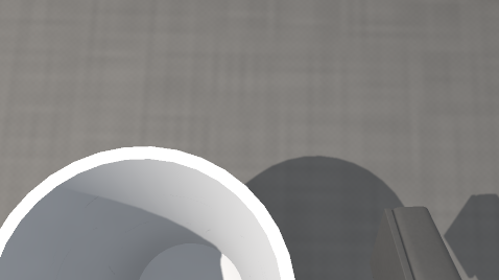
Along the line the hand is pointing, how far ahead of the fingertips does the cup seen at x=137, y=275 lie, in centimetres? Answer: roughly 3.8 centimetres
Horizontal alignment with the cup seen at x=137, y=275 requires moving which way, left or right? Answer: left
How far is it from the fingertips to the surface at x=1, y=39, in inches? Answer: roughly 6.5 inches
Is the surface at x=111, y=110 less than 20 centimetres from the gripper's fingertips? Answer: yes
